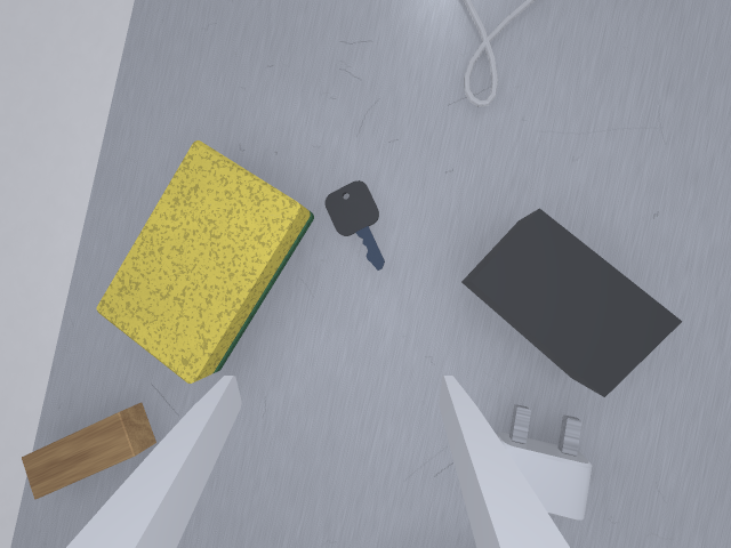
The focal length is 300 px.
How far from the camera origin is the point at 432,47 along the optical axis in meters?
0.164

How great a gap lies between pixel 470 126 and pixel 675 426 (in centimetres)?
17.5

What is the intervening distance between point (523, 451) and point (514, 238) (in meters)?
0.096

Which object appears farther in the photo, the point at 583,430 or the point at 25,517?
the point at 25,517

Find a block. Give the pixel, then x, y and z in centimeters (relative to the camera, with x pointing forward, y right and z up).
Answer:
[570,303], at (12.6, 8.6, -1.2)

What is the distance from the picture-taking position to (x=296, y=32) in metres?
0.176

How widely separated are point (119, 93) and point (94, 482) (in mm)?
245

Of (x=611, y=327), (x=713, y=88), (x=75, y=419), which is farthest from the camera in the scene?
(x=75, y=419)

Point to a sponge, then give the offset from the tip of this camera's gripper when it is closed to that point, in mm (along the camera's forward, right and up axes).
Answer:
(203, 263), offset (45, -73, 47)

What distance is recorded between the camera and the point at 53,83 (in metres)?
1.064

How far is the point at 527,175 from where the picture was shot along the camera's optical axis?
155mm

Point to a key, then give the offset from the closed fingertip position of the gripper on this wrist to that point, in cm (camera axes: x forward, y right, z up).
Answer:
(355, 217), offset (5.7, 0.4, 7.2)

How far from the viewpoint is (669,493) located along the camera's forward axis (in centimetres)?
14.0

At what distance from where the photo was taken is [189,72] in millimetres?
186

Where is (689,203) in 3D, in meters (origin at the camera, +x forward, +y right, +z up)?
(0.143, 0.154, 0.033)

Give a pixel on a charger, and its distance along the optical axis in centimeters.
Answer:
(551,465), 13.4 centimeters

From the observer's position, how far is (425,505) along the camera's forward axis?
15.6 centimetres

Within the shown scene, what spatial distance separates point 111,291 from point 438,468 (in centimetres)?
19.5

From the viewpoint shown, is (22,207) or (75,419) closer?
(75,419)

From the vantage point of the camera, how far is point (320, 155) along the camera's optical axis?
6.75 inches

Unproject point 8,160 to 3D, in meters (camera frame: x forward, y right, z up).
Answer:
(1.081, -1.281, 0.408)
